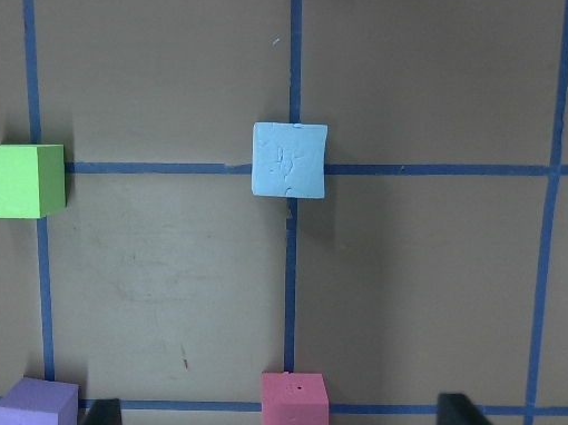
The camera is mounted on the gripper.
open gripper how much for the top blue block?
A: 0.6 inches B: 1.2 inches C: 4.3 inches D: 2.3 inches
D
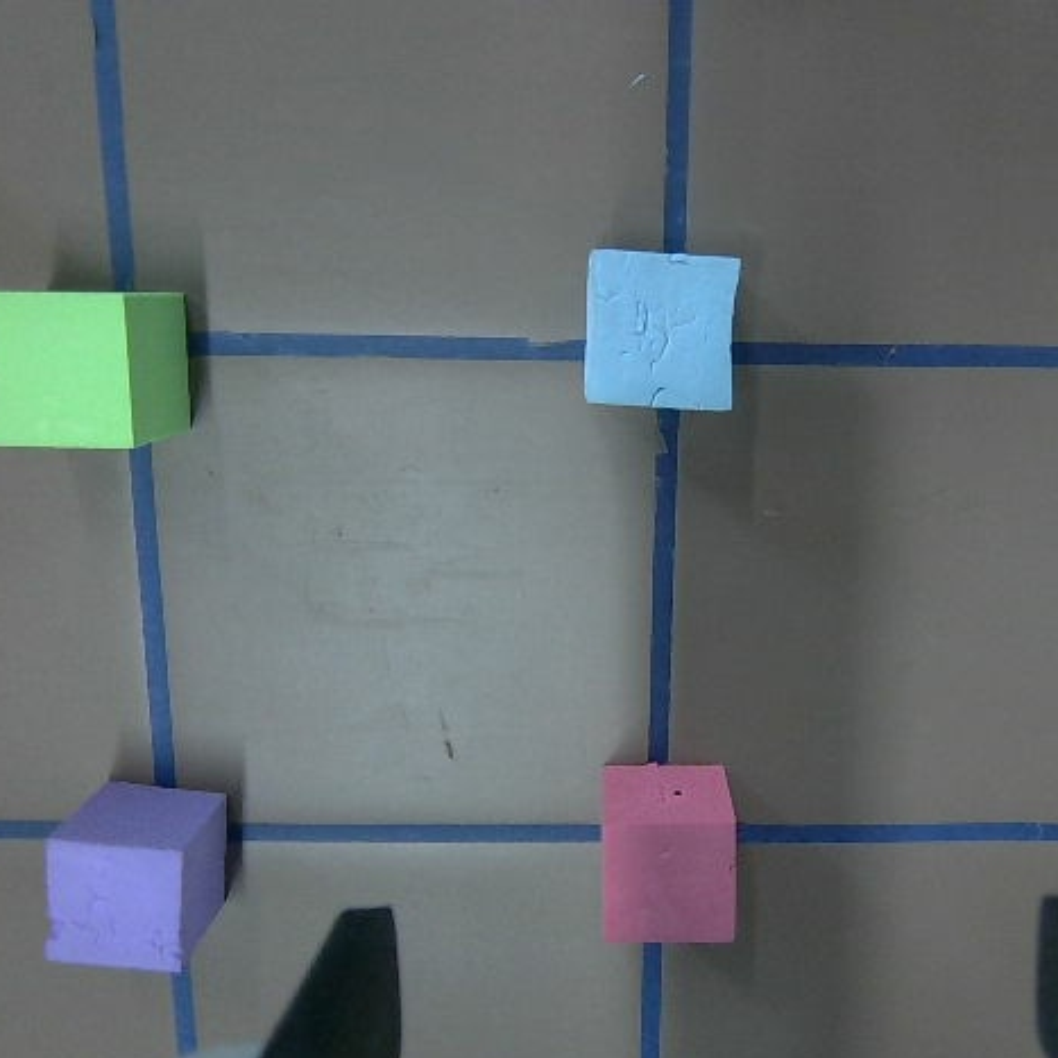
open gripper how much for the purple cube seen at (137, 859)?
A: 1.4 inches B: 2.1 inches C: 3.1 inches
C
